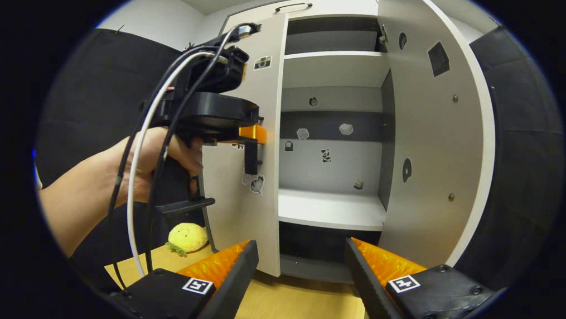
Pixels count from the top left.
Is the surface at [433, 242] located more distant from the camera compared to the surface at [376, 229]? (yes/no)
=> no
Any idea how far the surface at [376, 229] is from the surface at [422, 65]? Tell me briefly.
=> ~384 mm
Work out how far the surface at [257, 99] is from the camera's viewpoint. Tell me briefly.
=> I'd say 358 mm.
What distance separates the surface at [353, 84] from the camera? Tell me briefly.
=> Around 557 mm.
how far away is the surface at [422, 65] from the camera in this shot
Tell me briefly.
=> About 141 mm from the camera.
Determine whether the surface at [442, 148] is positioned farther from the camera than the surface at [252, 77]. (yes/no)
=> no
